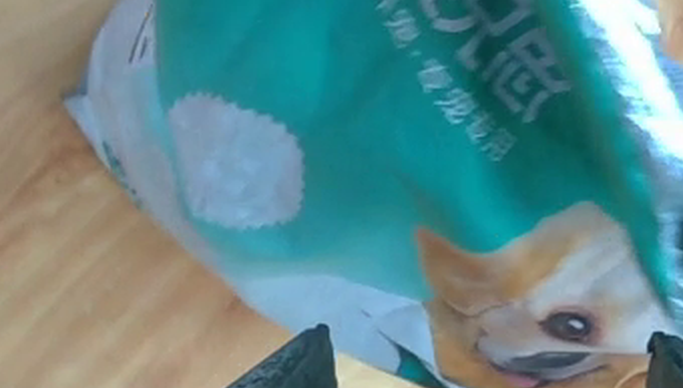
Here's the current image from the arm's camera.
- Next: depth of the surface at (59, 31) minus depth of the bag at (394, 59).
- 27.1 cm farther.
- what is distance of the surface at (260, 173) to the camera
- 21.1 cm or so.
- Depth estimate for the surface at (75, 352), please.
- I'd estimate 41.5 cm.
